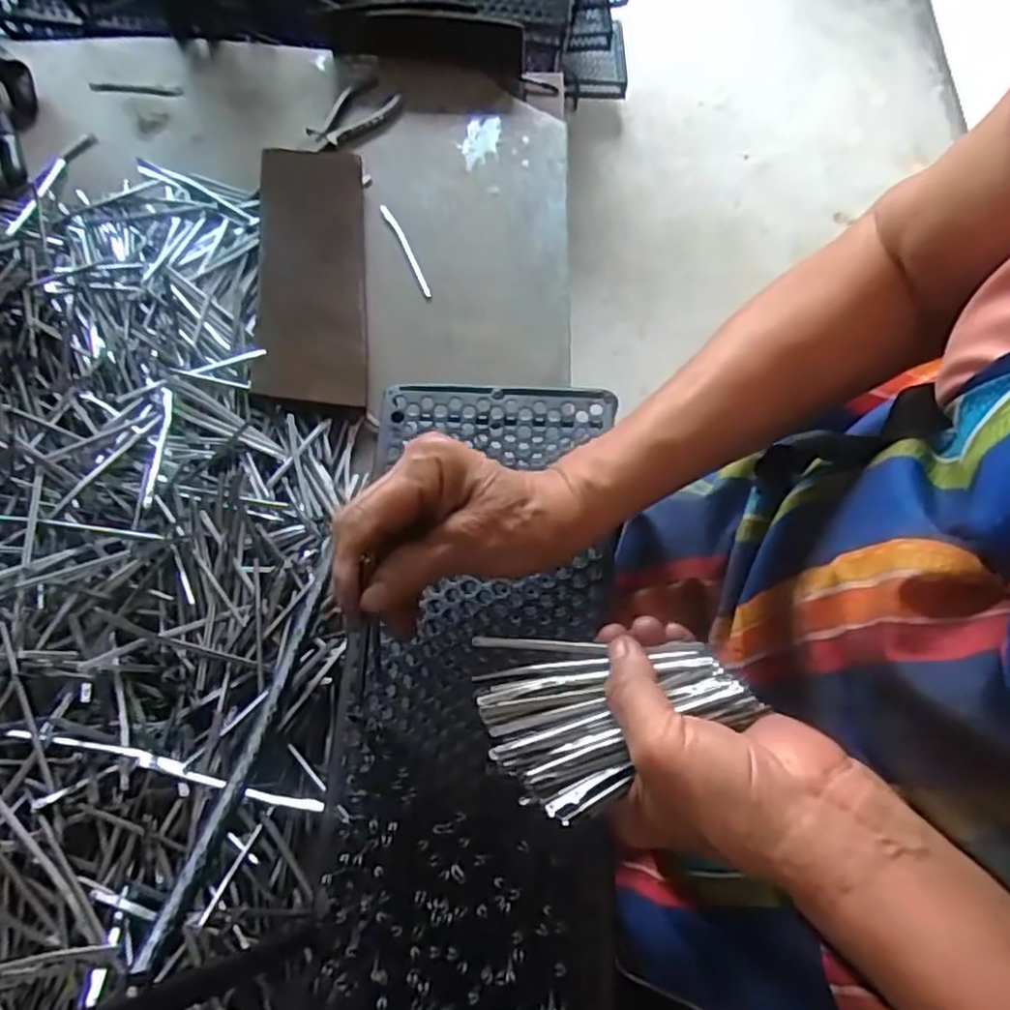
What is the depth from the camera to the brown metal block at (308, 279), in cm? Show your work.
Edge pixels: (319, 152), (308, 403)
Physical size parallel to the image plane ≈ 20.4 cm
Apparent size = √((319 - 308)² + (403 - 152)²) = 251 px
Focal length ≈ 700 px
Depth = focal length × physical size / apparent size = 700 × 20.4 / 251 = 56.9 cm
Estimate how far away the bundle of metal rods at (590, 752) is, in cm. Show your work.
Edge pixels: (475, 703), (768, 710)
Physical size parallel to the image plane ≈ 13.0 cm
Apparent size = √((768 - 475)² + (710 - 703)²) = 293 px
Depth = focal length × physical size / apparent size = 700 × 13.0 / 293 = 31.1 cm
